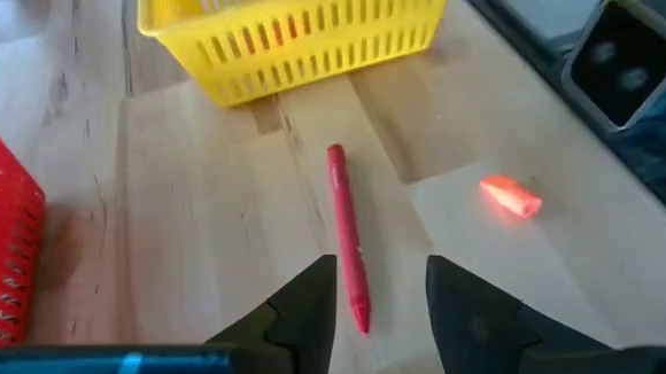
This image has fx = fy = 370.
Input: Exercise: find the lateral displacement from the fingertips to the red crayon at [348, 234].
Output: left: 0.5 inches
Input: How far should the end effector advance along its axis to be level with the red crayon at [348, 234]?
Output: 1.6 inches
